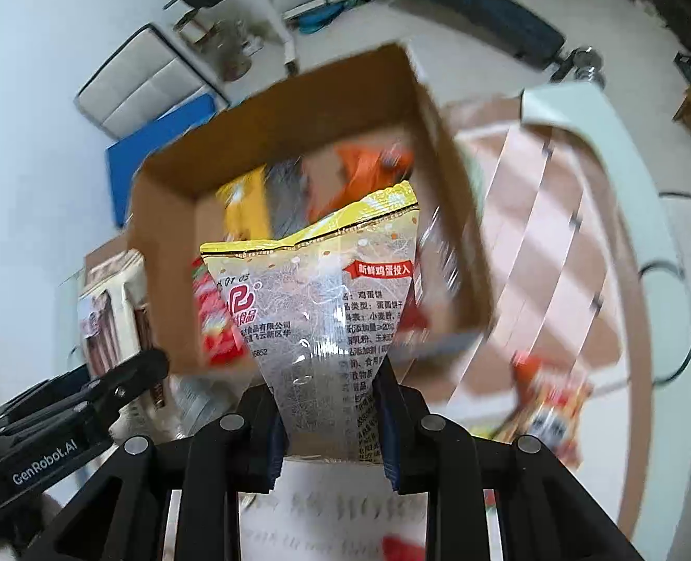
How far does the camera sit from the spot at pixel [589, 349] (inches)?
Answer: About 9.1 inches from the camera.
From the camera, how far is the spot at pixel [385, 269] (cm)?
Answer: About 10.9 centimetres.
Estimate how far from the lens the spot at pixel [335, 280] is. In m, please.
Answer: I'd say 0.105 metres.
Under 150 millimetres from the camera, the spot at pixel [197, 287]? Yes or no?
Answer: No.
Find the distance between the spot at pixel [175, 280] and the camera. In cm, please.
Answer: The camera is 35.6 centimetres from the spot at pixel [175, 280].
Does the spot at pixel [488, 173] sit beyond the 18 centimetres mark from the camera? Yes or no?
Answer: Yes.
